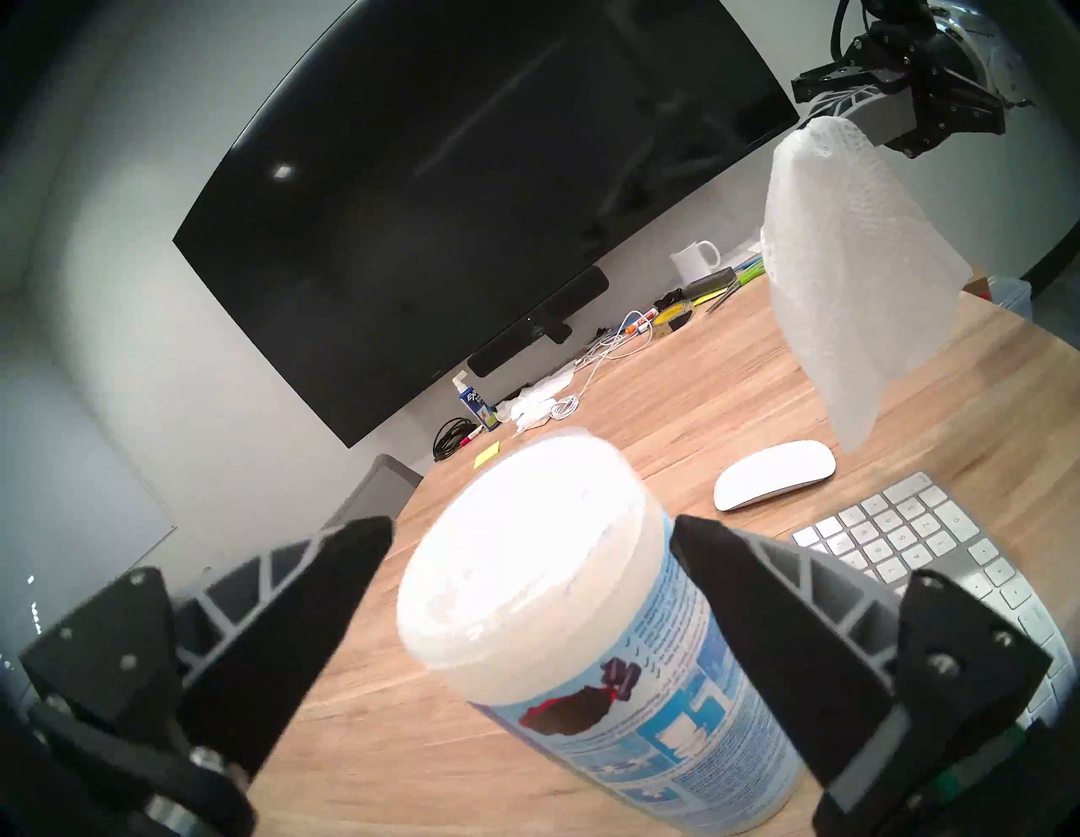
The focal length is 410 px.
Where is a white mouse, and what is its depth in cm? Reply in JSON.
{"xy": [789, 466], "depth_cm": 35.1}
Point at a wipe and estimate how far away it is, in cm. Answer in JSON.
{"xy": [864, 280], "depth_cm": 17.6}
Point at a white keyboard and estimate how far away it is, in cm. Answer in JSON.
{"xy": [909, 527], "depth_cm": 23.7}
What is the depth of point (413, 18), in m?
0.844
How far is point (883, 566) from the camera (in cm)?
22.9
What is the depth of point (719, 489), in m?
0.394
